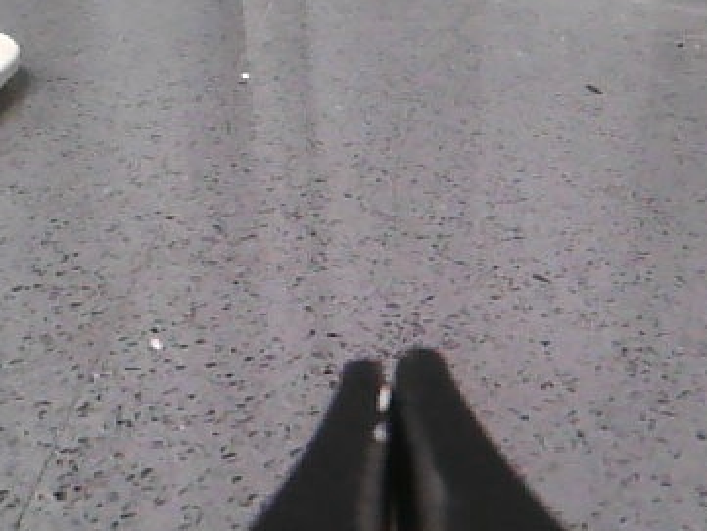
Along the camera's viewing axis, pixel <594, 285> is 11.8 inches out.
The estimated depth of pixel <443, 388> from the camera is 4.1 inches.
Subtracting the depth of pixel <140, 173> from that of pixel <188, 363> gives -3.6 inches.
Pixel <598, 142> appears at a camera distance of 15.4 inches.
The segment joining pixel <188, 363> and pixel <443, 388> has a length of 6.4 inches.
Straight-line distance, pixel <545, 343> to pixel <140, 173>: 6.3 inches.
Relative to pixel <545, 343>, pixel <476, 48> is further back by 8.4 inches.
